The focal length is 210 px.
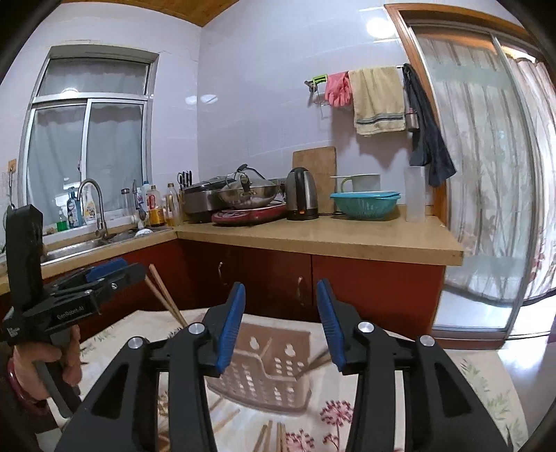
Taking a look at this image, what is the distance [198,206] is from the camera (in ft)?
3.623

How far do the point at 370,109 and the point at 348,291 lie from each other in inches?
31.99

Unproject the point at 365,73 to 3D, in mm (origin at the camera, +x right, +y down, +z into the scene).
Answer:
(405, -762, 738)

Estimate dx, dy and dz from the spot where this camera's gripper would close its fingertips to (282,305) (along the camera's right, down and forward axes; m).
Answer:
(0.007, 0.202, 0.565)

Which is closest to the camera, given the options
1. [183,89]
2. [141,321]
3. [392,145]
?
[141,321]

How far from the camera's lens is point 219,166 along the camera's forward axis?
1521mm

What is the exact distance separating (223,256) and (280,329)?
23.03 inches

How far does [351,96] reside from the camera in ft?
2.711

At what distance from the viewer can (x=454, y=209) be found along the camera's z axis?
89.2 cm

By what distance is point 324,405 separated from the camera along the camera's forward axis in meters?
0.258

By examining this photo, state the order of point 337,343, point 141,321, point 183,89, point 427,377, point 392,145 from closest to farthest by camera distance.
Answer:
point 427,377, point 337,343, point 141,321, point 392,145, point 183,89

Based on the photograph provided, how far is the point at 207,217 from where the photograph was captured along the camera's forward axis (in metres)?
1.116

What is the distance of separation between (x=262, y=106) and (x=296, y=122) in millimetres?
294

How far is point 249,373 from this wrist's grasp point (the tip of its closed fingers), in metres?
0.190

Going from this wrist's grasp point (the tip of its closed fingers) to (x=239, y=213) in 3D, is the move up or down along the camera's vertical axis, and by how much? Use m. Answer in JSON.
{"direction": "up", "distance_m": 0.128}

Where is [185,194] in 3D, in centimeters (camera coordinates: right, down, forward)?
(-54.7, -22.9, 112.9)

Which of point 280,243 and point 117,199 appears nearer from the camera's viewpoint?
point 280,243

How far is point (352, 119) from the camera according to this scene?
93.3 cm

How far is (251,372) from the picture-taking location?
236 millimetres

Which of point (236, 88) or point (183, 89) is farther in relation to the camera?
point (183, 89)

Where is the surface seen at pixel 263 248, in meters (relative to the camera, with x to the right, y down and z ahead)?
(-0.054, 0.045, 0.665)

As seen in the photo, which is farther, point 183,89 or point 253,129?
point 183,89

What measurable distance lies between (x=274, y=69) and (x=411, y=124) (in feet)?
3.089

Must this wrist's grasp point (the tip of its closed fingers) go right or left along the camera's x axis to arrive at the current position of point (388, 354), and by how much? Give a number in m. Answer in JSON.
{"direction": "right", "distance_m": 0.038}

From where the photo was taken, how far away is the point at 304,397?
0.809 ft

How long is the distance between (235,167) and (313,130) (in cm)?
62.7

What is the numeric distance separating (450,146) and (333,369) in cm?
122.2
